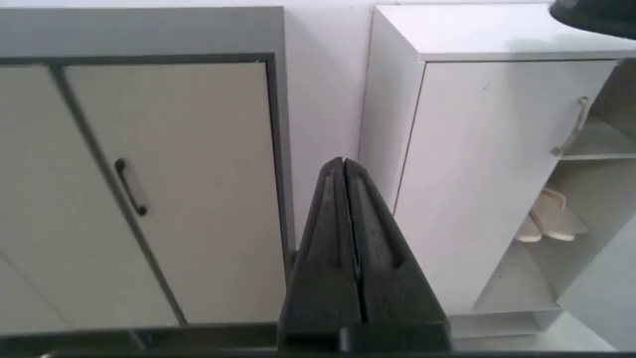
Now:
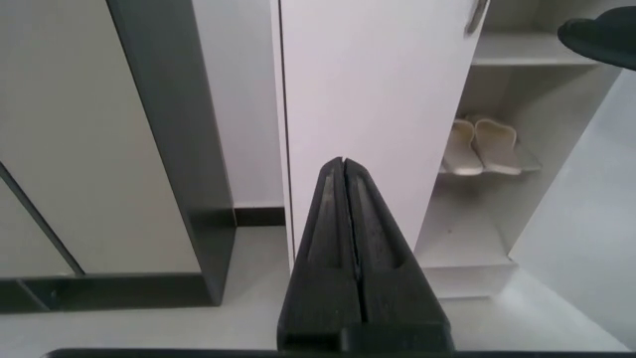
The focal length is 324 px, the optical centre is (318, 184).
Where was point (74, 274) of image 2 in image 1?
[178, 325]
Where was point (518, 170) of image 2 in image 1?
[572, 237]
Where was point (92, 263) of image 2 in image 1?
[197, 316]
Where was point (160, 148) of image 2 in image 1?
[283, 234]
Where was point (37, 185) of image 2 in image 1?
[171, 262]
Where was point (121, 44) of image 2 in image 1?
[274, 166]
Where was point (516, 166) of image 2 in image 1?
[571, 233]
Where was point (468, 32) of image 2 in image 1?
[555, 154]
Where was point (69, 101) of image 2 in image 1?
[219, 205]
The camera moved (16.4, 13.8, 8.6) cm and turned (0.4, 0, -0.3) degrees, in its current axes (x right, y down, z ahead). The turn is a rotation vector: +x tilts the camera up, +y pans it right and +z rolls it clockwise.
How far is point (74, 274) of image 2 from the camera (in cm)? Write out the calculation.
In image 1: (178, 325)
Lens distortion: small
With the camera's turn undone = (178, 325) rotated by (-0.4, 0, 0.3) degrees = (177, 327)
Disparity in x = 177 − 74 = 103 px
Pixels from centre = 177 − 318 = -141 px
Depth = (focal length × move right − pixels from centre × move ahead) ÷ disparity = (324 × 16.4 − (-141) × 8.6) ÷ 103 = (5313.6 − (-1212.6)) ÷ 103 = 6526.2 ÷ 103 = 63.4 cm
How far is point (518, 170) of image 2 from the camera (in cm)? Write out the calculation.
In image 1: (572, 237)
Lens distortion: small
With the camera's turn undone = (572, 237) rotated by (-0.4, 0, 0.3) degrees = (572, 241)
Disparity in y = 241 − 170 = 71 px
Pixels from centre = 241 − 184 = 57 px
Depth = (focal length × move down − pixels from centre × move ahead) ÷ disparity = (324 × 13.8 − 57 × 8.6) ÷ 71 = (4471.2 − 490.2) ÷ 71 = 3981 ÷ 71 = 56.1 cm
